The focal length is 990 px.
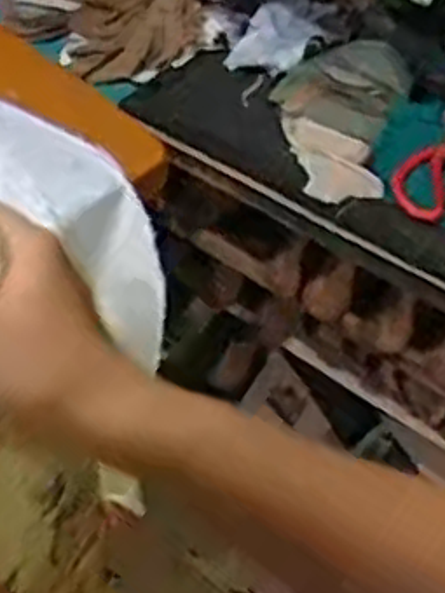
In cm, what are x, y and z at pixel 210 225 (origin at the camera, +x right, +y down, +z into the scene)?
(-1.7, -9.6, 135.0)

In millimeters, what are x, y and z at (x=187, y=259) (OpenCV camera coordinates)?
(-54, -58, 1523)

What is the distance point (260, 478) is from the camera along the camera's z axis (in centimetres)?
37.0

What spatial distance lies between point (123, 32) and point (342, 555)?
1.040m

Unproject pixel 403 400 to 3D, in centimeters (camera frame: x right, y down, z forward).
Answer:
(24.2, 13.6, 141.9)

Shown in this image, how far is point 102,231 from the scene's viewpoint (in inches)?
35.27

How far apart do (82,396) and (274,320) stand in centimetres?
115.4

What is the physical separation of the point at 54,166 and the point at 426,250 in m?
0.379

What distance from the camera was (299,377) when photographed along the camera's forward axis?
165.2 cm

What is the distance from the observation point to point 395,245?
1.040 metres

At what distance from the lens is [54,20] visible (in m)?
1.296

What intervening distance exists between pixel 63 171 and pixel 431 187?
0.392 meters

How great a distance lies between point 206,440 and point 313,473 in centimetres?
4.0

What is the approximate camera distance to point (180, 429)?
368mm

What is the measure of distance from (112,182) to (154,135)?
0.233 metres

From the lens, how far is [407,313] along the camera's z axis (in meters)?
1.226

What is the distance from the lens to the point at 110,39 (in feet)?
4.250

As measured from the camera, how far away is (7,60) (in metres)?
1.122
